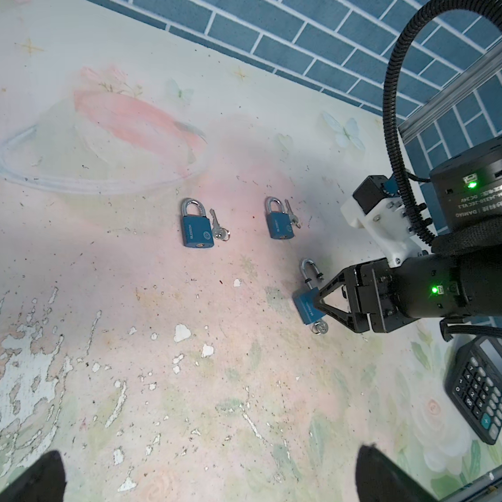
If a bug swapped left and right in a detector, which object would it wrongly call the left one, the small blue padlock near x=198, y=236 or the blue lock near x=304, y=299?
The blue lock.
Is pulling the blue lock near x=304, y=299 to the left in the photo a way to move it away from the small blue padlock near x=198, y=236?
No.
